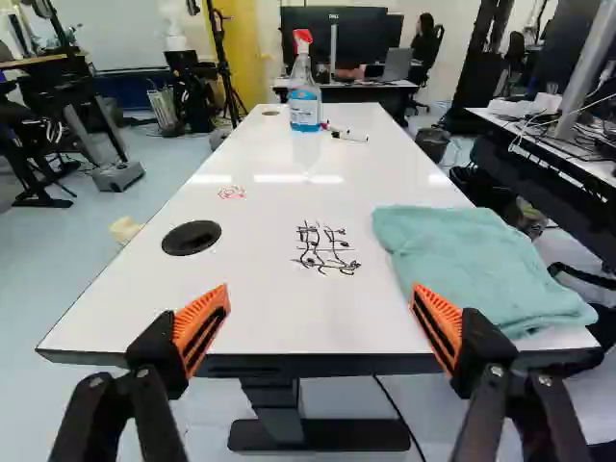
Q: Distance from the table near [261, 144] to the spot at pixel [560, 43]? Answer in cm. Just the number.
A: 103
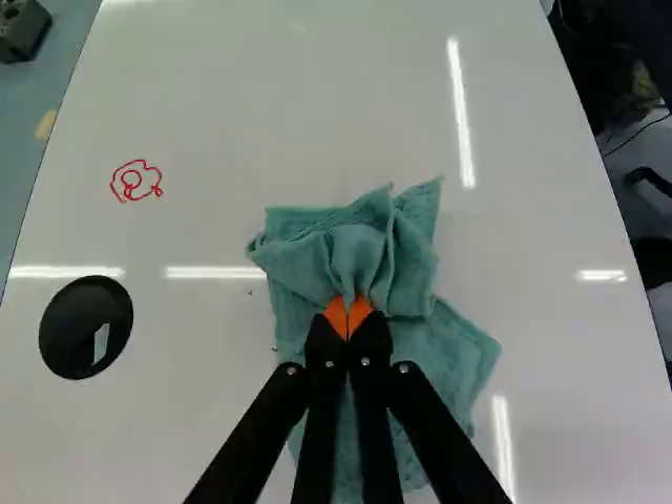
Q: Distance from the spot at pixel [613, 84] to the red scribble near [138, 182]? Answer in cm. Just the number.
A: 170
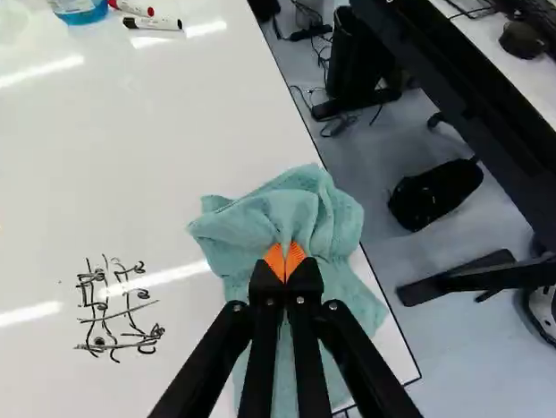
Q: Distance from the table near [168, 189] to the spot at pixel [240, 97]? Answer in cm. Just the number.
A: 19
